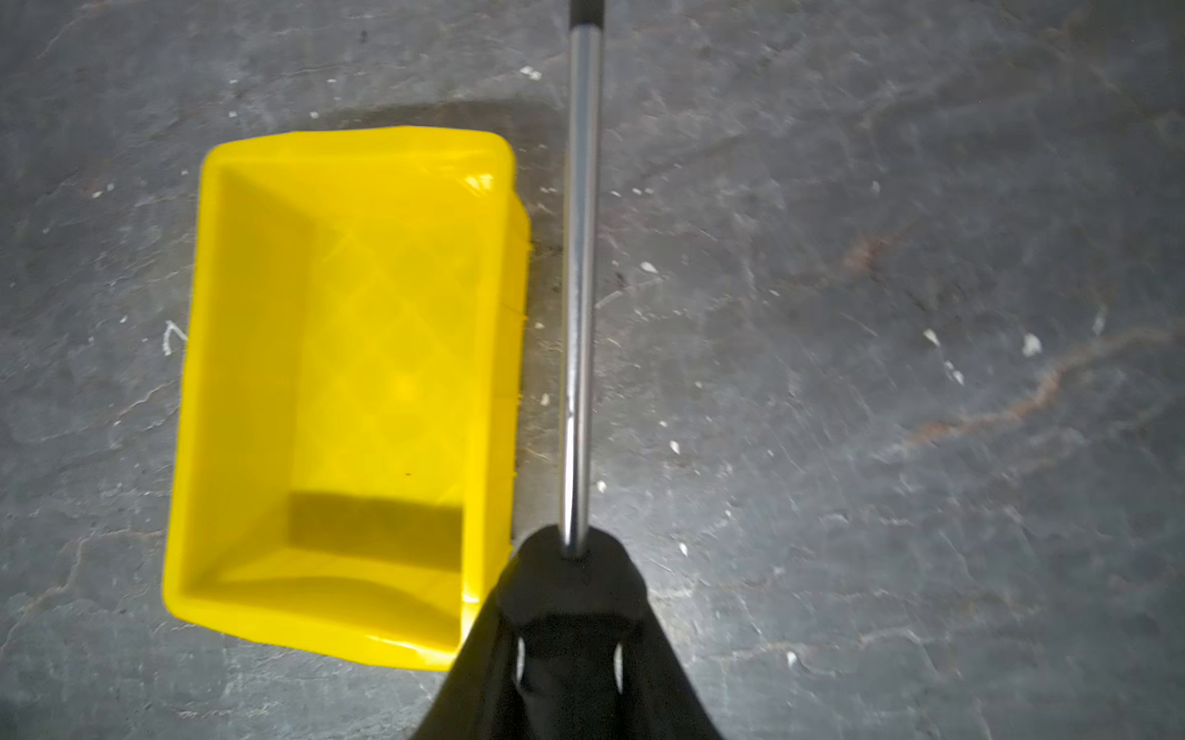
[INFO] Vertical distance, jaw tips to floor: 16.6 cm
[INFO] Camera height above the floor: 26.2 cm
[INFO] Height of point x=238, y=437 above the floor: 5.0 cm
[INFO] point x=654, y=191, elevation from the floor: 0.0 cm
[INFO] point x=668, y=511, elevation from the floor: 0.0 cm
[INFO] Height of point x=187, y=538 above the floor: 7.4 cm
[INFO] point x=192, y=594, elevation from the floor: 7.0 cm
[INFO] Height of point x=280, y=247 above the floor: 3.5 cm
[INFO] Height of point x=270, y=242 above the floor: 4.1 cm
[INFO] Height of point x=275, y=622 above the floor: 7.2 cm
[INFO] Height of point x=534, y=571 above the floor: 17.7 cm
